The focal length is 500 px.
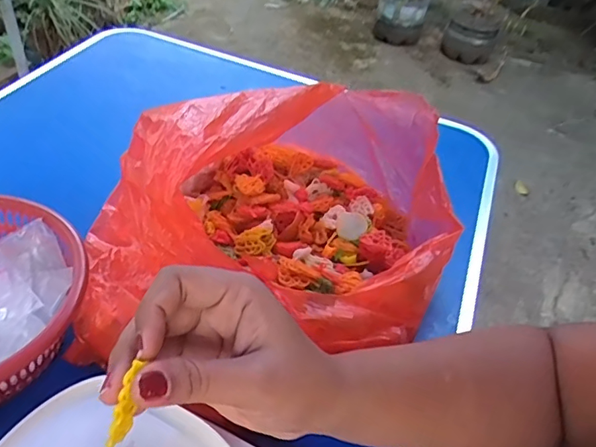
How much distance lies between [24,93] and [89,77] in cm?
9.3

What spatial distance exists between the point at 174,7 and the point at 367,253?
7.333 ft

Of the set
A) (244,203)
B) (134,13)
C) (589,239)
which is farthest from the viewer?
(134,13)

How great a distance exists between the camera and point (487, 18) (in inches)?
81.41

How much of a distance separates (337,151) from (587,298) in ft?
3.825

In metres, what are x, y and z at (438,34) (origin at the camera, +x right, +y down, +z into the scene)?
(0.634, -0.863, 2.320)

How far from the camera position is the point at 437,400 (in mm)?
317

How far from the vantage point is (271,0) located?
2604 mm

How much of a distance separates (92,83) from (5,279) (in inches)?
16.19

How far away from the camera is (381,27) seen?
90.32 inches

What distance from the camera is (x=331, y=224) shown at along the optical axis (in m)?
0.474

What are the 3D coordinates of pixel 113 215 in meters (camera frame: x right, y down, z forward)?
(-0.164, -0.007, 0.431)

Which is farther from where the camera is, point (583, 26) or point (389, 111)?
point (583, 26)

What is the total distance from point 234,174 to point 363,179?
13.5 centimetres

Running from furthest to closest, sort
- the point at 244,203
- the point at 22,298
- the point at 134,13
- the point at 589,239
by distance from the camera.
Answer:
the point at 134,13, the point at 589,239, the point at 244,203, the point at 22,298

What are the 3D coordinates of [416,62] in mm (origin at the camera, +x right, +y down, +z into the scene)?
(532, -729, 2300)

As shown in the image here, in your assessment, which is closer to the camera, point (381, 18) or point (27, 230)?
point (27, 230)

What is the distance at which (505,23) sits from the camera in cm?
216.5

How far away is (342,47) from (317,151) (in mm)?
1969

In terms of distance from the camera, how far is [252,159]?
51.8cm

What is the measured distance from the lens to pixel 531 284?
141.7 centimetres

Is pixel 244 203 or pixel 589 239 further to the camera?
pixel 589 239

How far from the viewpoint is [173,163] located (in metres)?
0.331
